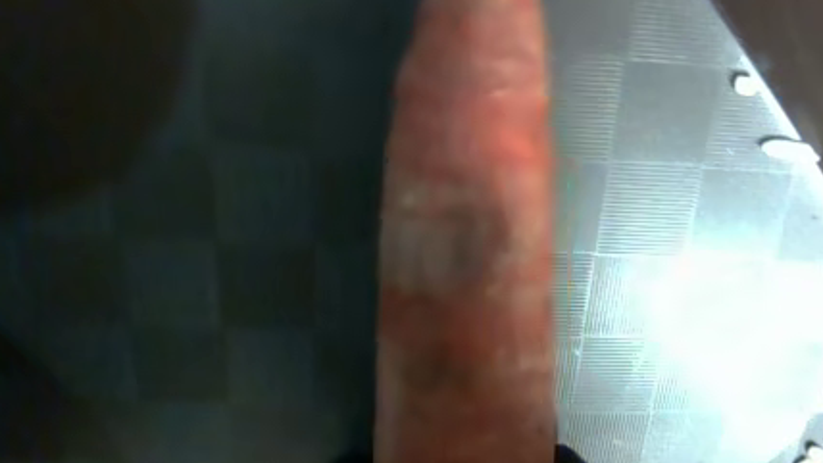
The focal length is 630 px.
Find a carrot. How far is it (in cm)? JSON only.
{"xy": [468, 350], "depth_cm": 7.0}
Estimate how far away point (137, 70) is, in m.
0.072
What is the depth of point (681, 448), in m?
0.097
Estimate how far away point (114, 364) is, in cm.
8.6
